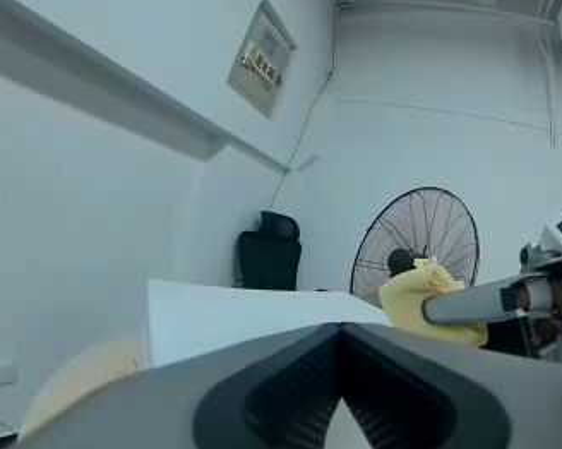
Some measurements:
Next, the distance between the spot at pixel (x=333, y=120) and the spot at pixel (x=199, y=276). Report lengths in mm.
~1416 mm
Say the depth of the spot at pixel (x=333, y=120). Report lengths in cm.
~183.6 cm
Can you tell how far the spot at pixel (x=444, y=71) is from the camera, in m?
~1.476 m
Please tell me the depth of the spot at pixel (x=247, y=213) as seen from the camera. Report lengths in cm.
~162.3 cm
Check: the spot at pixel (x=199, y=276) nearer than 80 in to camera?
yes
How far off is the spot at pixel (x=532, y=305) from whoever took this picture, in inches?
~5.5 in
